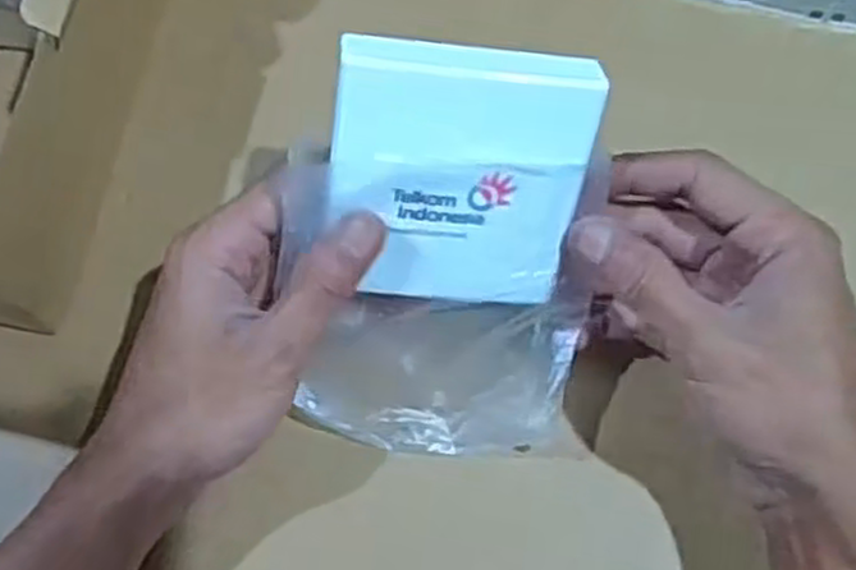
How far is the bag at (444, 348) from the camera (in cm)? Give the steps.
Opposite edges: (300, 376), (571, 376)
Actual size ≈ 10.1 cm
Apparent size = 571 - 300 = 271 px
Focal length ≈ 960 px
Depth = focal length × actual size / apparent size = 960 × 10.1 / 271 = 35.8 cm
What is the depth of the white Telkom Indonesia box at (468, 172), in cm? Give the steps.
Opposite edges: (327, 160), (594, 160)
Actual size ≈ 9.1 cm
Apparent size = 594 - 327 = 267 px
Depth = focal length × actual size / apparent size = 960 × 9.1 / 267 = 32.7 cm
